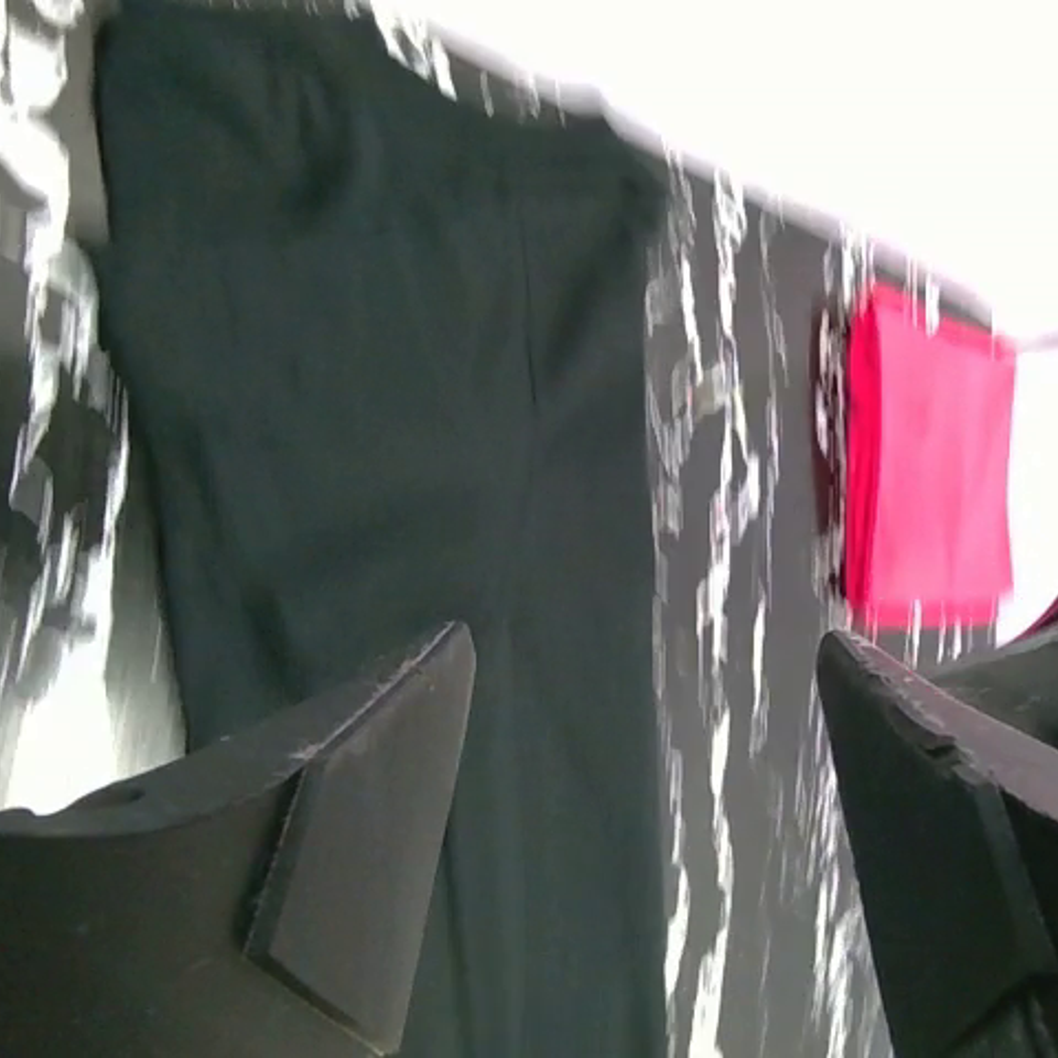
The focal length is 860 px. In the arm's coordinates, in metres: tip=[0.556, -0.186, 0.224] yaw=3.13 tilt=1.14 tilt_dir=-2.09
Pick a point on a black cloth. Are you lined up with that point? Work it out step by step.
Black cloth: at (371, 285)
Where the gripper would land, going straight down: (197, 608)
Gap right in the image ≈ 0.059 m
Gap up in the image ≈ 0.129 m
Image right, in the arm's axes = (cos(yaw), sin(yaw)) = (cos(3.13), sin(3.13)) = (-1.000, 0.012)
Image up, in the arm's axes = (-sin(yaw), cos(yaw)) = (-0.012, -1.000)
Move = gap right × image right + gap up × image up = 0.059 × (-1.000, 0.012) + 0.129 × (-0.012, -1.000) = (-0.061, -0.128) m
New position = tip + move = (0.556, -0.186) + (-0.061, -0.128) = (0.495, -0.314) m
Length of the move = √((-0.061)² + (-0.128)²) = 0.142 m
Lined up (within 0.02 m)? 0.142 ≥ 0.02, so no
